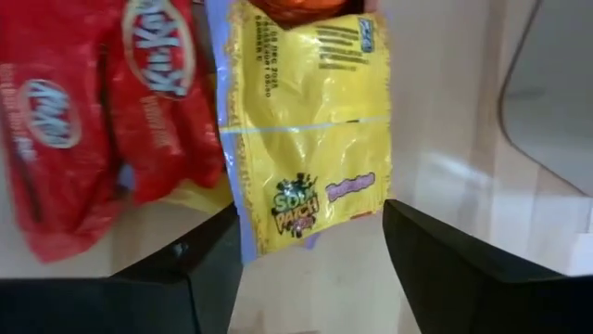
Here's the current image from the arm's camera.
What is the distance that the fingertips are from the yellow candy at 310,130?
3.2 centimeters
